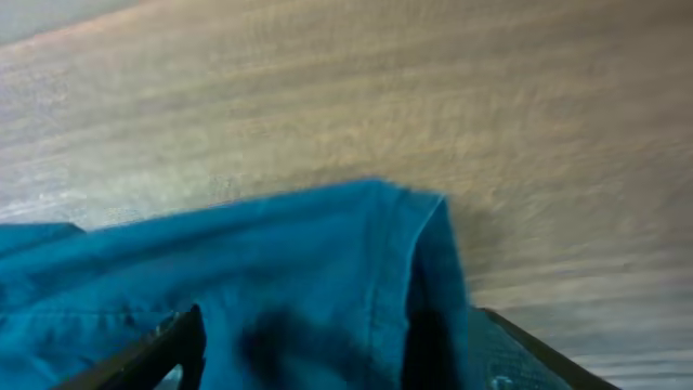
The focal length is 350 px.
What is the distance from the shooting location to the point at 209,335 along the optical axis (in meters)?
0.129

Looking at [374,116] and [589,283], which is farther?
[374,116]

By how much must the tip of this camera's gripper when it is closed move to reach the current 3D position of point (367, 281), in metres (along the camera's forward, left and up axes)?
(0.029, -0.009, 0.004)

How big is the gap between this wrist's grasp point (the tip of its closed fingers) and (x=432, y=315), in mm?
38

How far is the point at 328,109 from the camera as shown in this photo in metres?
0.163

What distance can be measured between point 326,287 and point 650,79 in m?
0.150

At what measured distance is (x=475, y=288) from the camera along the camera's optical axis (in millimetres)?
119

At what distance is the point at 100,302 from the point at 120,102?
11.3 centimetres

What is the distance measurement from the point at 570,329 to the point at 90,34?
1.001 ft

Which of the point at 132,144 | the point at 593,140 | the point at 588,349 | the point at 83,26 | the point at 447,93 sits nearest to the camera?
the point at 588,349

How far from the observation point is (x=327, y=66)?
174 mm

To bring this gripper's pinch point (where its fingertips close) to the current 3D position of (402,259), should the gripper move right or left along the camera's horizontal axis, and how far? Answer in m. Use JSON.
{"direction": "right", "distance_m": 0.021}

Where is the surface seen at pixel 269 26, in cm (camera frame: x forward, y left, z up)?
(19.6, 4.1, 9.4)

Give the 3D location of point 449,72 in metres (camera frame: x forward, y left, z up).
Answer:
(0.158, -0.048, 0.055)

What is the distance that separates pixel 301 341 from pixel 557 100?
0.449 feet

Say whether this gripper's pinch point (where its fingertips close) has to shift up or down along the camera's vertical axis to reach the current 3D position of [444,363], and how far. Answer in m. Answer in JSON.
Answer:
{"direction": "down", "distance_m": 0.019}

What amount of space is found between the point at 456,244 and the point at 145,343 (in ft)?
0.324

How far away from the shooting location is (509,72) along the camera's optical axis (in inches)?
5.97

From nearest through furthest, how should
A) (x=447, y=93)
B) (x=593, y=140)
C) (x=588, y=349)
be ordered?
(x=588, y=349)
(x=593, y=140)
(x=447, y=93)

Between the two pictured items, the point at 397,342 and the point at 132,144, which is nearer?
the point at 397,342

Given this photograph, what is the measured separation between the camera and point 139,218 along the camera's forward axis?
0.523 feet

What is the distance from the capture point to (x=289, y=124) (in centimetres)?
16.4

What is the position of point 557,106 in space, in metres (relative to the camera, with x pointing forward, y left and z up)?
(0.140, -0.086, 0.035)

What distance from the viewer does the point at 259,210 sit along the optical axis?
139 millimetres

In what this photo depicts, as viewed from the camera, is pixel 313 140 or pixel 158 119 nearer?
pixel 313 140

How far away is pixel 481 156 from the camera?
138 mm

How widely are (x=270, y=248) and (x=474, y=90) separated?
109 mm
